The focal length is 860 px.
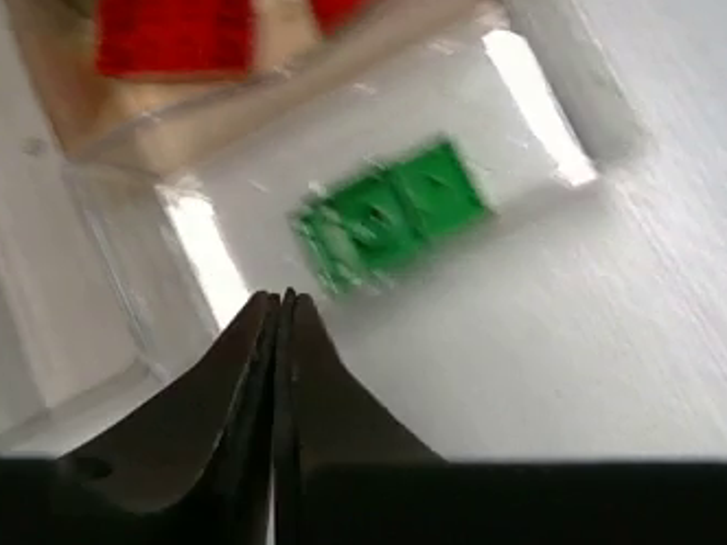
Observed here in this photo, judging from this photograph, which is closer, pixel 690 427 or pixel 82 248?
pixel 690 427

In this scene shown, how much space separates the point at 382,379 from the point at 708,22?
0.169 m

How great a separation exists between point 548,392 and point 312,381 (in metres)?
0.211

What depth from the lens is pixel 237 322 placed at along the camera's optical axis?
0.427 feet

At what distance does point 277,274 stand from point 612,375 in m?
0.123

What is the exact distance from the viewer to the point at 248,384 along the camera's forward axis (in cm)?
10.2

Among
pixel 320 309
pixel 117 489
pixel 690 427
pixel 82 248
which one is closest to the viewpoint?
pixel 117 489

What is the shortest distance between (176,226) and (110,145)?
0.064 m

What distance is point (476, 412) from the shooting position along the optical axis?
1.000 ft

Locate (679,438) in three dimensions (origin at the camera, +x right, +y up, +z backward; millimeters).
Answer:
(104, -55, -291)

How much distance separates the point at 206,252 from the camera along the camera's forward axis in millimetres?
326

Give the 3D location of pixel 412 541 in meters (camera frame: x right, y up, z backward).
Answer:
(0.002, -0.010, -0.033)

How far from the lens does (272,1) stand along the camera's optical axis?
0.328 meters

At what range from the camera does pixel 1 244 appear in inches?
13.63

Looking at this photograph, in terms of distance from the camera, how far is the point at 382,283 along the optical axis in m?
0.315

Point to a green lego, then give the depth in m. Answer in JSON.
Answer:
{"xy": [384, 213], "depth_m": 0.284}

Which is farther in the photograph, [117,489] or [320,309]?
[320,309]

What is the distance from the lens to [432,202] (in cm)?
29.0
